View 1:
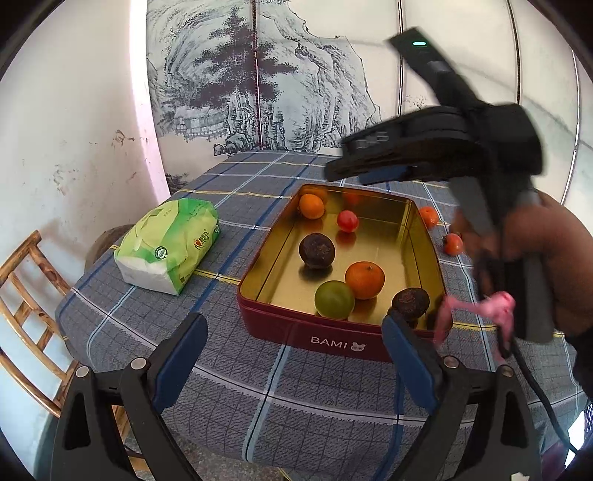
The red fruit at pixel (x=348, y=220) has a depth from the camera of 11.8 in.
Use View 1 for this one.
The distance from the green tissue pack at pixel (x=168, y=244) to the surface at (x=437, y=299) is 11.2 in.
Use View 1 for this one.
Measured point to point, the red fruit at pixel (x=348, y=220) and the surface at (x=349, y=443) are 10.2 in apart.
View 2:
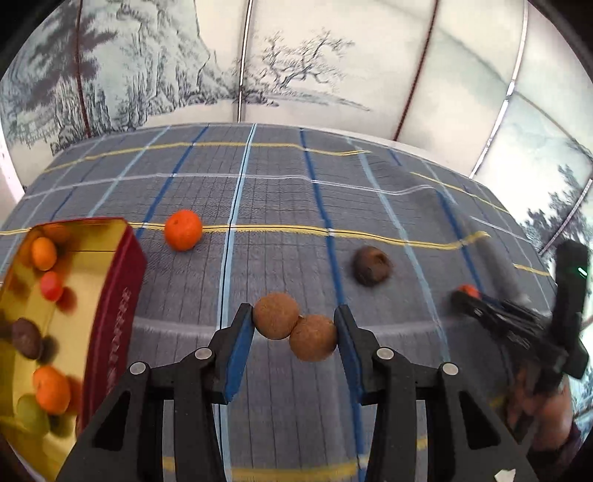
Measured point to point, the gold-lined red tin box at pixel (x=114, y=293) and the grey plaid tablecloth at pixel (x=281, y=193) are 8.7 in apart.
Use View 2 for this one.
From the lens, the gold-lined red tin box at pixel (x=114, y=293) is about 4.9 in away.
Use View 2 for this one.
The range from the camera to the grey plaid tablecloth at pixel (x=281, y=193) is 11.2 in.
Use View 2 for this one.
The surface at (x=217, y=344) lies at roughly 3.1 in from the camera.
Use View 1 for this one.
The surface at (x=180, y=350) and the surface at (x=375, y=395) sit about 5.9 in from each other.
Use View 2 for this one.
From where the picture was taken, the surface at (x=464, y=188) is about 17.2 in away.
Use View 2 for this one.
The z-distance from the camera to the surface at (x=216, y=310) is 6.7 in.
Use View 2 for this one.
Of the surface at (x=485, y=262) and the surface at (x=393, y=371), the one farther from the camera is the surface at (x=485, y=262).
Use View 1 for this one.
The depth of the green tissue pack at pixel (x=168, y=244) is 9.1 in.
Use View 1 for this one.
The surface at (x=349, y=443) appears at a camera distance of 4.5 in.
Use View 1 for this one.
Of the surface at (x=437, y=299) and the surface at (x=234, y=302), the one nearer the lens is the surface at (x=437, y=299).
